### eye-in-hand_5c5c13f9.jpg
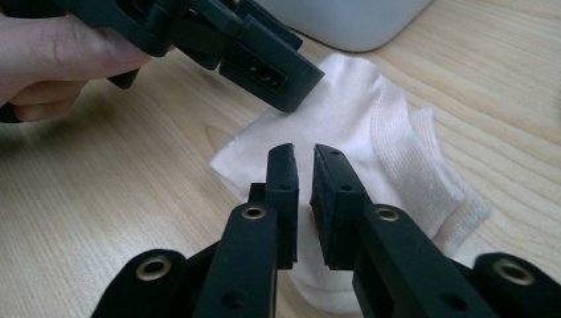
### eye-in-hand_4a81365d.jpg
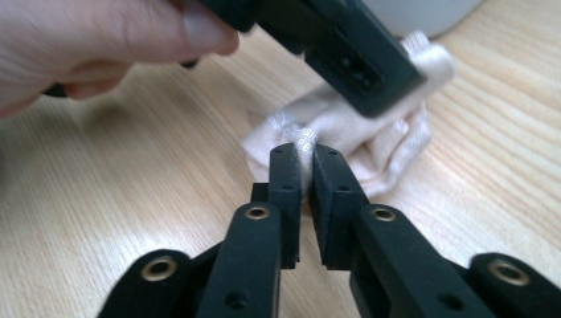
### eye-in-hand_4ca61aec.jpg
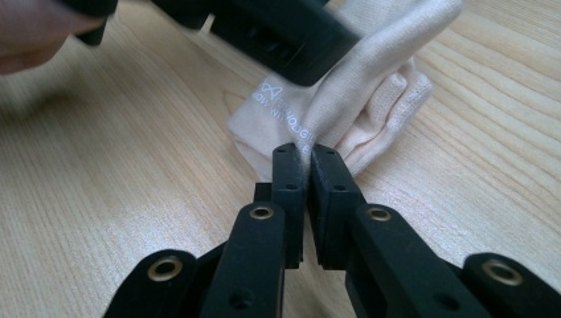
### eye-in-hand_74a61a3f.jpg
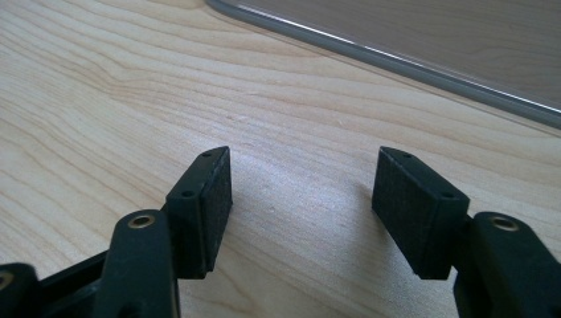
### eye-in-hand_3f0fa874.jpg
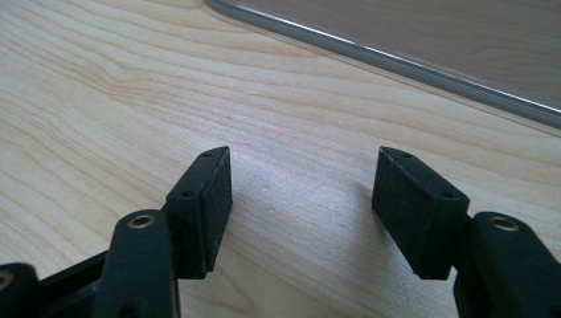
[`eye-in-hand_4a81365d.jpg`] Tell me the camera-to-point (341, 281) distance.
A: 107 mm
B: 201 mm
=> A
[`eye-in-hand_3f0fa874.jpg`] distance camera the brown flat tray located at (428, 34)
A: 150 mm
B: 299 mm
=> A
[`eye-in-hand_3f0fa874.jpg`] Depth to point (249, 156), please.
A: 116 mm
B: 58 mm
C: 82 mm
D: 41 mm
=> A
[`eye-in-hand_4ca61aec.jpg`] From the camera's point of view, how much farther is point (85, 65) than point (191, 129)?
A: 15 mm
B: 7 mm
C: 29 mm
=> C
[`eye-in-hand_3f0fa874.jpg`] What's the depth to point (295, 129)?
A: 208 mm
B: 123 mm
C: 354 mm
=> B
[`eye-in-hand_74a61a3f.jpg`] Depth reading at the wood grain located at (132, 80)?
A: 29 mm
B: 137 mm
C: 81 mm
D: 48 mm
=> B
